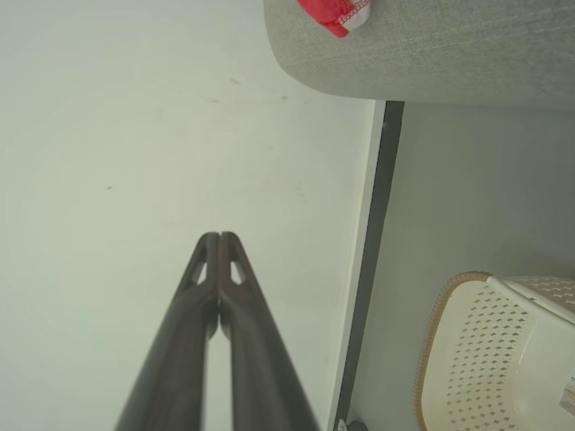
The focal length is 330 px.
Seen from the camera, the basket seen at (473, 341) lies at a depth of 513 mm.
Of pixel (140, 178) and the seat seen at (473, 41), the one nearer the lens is the seat seen at (473, 41).
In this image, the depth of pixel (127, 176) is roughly 596 mm.
